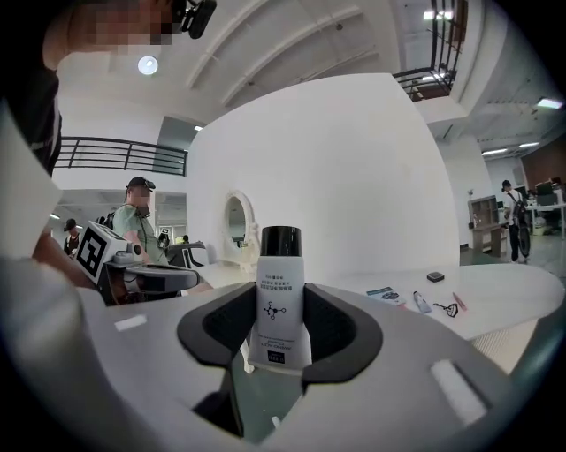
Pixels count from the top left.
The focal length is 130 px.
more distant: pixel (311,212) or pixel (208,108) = pixel (208,108)
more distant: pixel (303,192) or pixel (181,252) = pixel (181,252)
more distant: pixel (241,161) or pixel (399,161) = pixel (241,161)
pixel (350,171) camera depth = 0.738 meters
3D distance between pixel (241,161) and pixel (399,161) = 1.432 meters
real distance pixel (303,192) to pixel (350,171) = 0.344 meters
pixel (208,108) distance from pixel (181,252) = 5.516 meters
